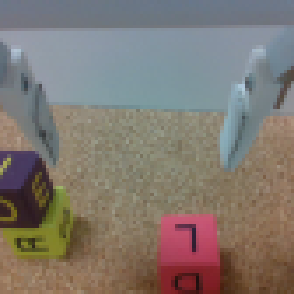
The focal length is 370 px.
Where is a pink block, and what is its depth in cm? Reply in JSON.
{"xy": [187, 250], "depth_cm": 20.5}
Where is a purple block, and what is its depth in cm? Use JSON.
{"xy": [26, 180], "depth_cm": 21.0}
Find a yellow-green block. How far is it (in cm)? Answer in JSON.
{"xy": [43, 229], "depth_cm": 23.0}
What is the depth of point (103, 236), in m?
0.26
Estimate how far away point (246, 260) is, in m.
0.23
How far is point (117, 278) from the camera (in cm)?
23.2
